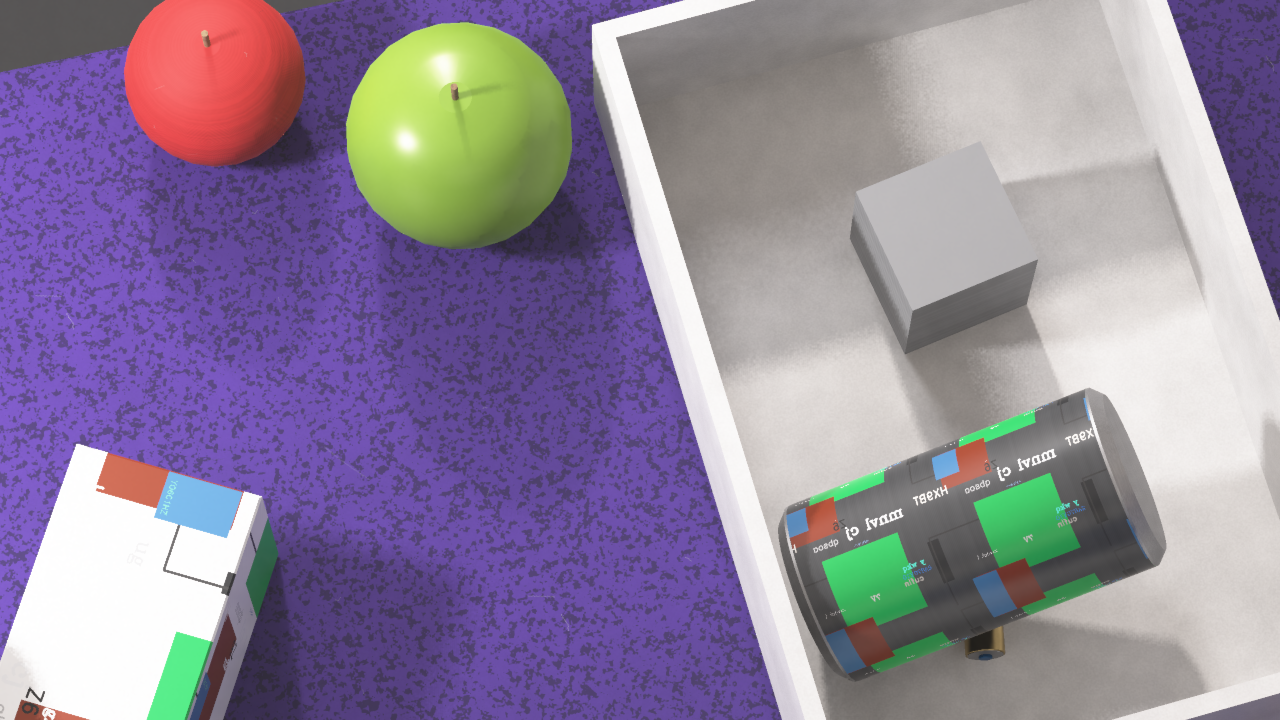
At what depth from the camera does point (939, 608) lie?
150.7 centimetres

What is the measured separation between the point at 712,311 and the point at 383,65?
151mm

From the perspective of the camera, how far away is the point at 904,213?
61.75 inches

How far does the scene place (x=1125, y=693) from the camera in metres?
1.563

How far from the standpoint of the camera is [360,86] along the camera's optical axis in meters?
1.581

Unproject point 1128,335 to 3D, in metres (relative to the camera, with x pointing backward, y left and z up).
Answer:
(-1.606, -0.179, 0.009)

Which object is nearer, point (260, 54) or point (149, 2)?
point (260, 54)

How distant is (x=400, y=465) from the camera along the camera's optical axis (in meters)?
1.593

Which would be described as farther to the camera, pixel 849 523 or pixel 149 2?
pixel 149 2

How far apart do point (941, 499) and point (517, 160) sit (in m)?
0.197

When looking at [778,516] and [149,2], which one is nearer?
[778,516]

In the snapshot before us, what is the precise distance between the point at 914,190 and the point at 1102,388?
104 mm

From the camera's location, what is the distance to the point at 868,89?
1.636 m

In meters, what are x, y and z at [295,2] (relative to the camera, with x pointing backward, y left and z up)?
(-2.616, 0.205, 0.213)

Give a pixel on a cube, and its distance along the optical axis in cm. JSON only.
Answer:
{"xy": [942, 247], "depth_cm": 156.4}

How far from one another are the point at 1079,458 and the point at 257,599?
0.299 meters

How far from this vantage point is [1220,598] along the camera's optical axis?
1.574m

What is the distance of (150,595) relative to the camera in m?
1.502
